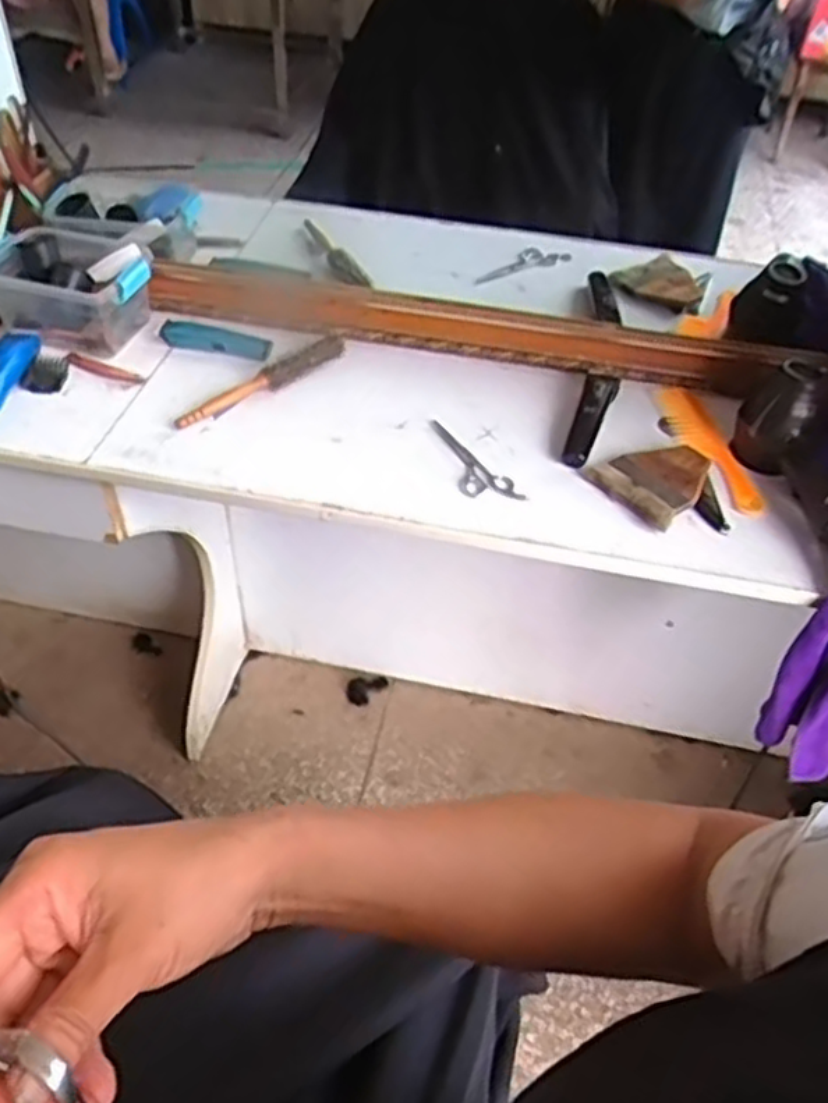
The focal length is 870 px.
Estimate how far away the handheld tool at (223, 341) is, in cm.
117.8
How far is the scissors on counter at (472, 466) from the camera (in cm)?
102.6
